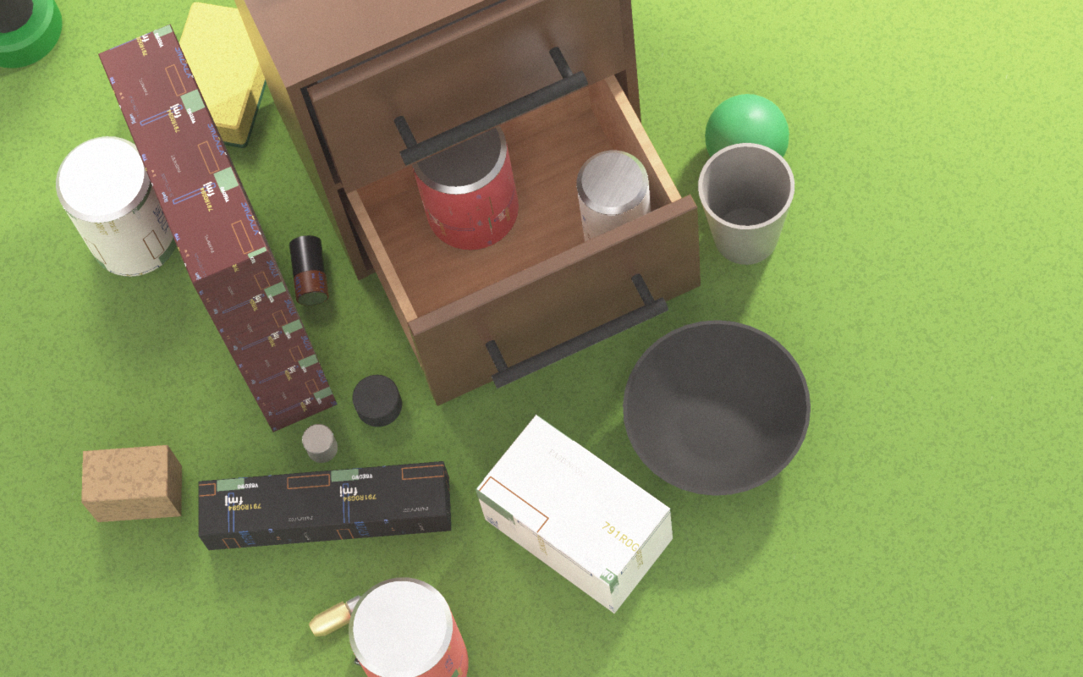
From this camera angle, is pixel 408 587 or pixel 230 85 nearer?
pixel 408 587

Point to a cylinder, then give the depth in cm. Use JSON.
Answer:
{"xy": [320, 443], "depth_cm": 177.4}

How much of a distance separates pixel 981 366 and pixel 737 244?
211 millimetres

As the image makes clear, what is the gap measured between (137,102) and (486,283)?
351mm

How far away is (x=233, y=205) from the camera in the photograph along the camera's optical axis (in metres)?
1.560

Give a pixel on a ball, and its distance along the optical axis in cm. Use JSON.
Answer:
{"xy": [747, 124], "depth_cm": 180.2}

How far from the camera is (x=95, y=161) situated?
1.786m

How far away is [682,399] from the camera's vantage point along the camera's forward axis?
1.785 metres

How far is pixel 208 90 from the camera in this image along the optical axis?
6.187 feet

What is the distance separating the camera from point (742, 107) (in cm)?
180.9

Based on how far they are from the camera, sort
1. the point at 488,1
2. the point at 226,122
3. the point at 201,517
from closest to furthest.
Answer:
the point at 488,1
the point at 201,517
the point at 226,122

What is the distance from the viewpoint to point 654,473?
1720mm

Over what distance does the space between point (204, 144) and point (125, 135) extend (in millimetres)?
359

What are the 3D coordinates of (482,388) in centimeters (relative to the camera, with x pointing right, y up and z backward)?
(-4.6, -3.9, -180.6)

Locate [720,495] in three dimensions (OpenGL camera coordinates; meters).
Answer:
(0.136, -0.119, -1.758)

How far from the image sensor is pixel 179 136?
1.584 meters

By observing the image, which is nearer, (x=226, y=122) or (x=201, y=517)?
(x=201, y=517)

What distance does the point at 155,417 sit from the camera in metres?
1.819

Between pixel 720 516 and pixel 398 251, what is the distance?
1.103ft
